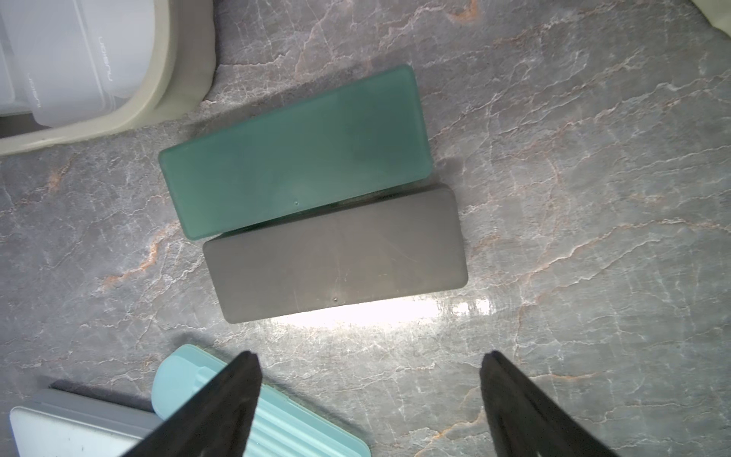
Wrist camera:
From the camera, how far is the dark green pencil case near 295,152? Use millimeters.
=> Depth: 173 mm.
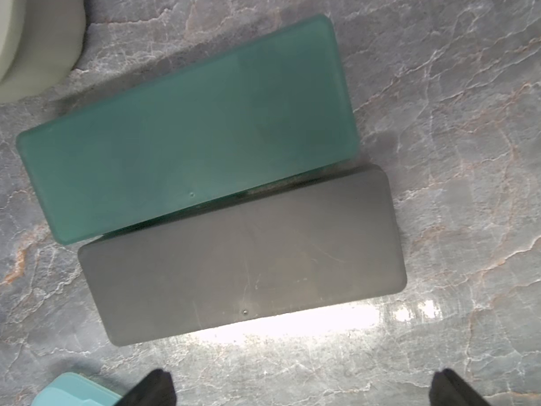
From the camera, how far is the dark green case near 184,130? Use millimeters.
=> Depth: 167 mm.
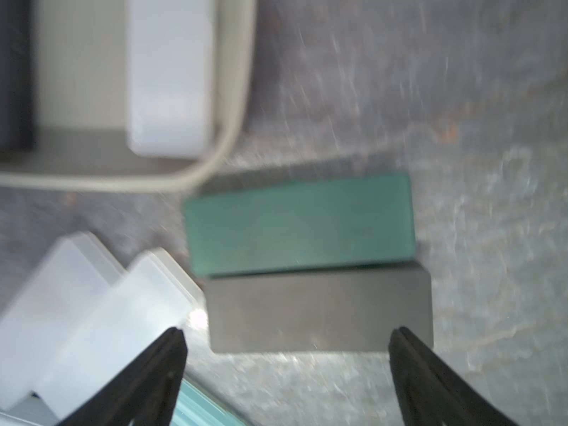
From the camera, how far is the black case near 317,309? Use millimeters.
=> Depth: 201 mm.
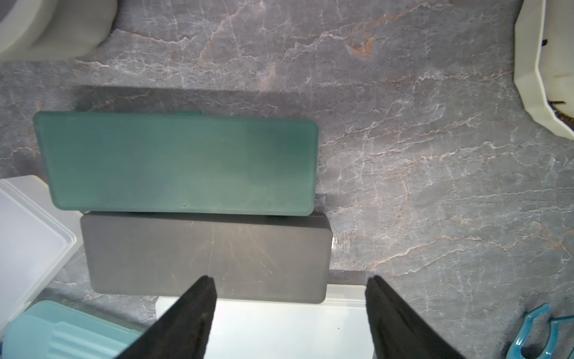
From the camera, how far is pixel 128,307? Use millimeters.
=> Depth: 199 mm.
